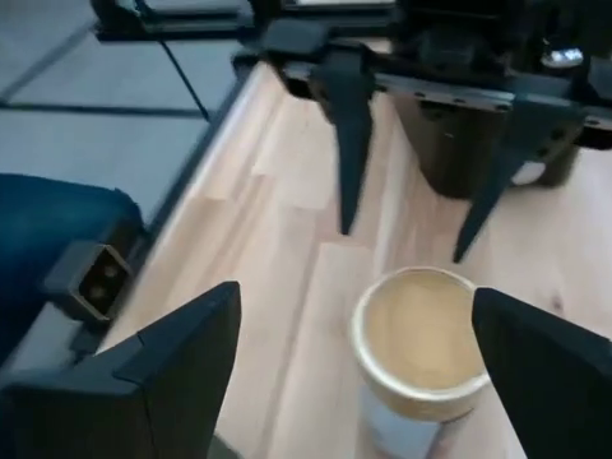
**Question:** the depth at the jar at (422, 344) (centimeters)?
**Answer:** 15.8 cm, roughly.

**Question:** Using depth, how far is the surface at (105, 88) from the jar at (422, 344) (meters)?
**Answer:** Close to 2.396 m.

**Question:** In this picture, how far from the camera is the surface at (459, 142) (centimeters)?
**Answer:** Depth: 30.5 cm.

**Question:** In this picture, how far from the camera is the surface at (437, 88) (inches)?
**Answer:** About 7.9 in.

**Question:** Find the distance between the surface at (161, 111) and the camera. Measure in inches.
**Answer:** I'd say 75.7 in.

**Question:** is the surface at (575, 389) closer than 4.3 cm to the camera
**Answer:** Nope

